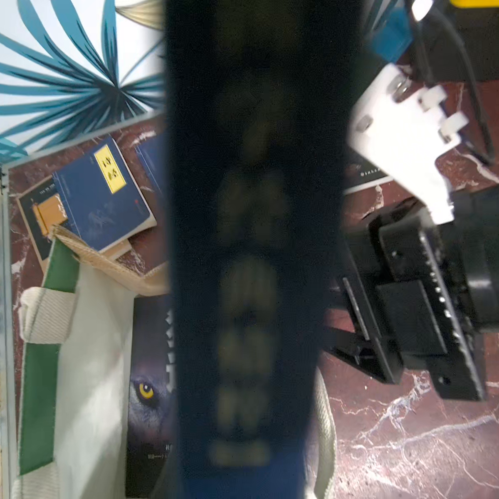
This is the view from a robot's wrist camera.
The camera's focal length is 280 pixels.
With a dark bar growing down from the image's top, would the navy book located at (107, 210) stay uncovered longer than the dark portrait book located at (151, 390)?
no
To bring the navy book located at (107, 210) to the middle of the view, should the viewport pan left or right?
left
